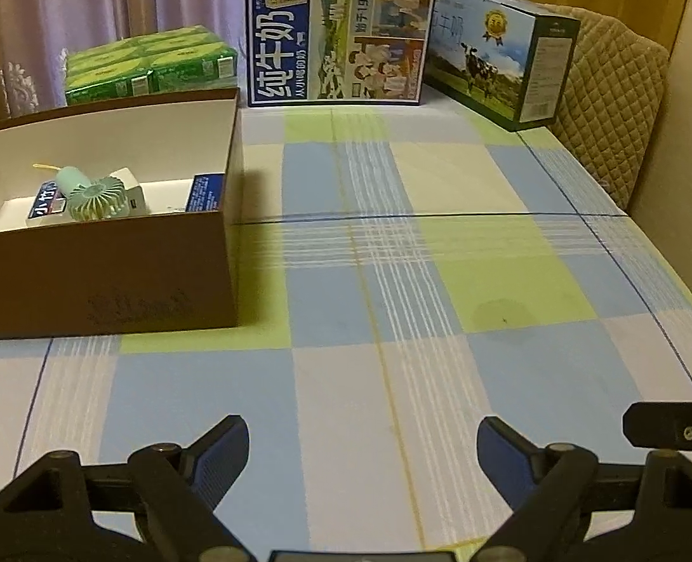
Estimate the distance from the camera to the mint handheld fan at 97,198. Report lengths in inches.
I'd estimate 16.3 in.

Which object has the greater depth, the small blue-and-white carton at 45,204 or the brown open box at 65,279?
I'd go with the small blue-and-white carton.

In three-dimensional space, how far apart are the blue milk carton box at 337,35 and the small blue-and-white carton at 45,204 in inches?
Straight line: 18.7 in.

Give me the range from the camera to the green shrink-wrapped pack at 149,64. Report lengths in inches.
I'd say 24.2 in.

